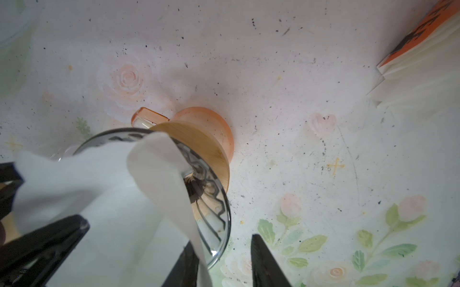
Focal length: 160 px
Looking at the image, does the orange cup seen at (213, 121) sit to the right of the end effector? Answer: no
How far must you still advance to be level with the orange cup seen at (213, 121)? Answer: 16.4 cm
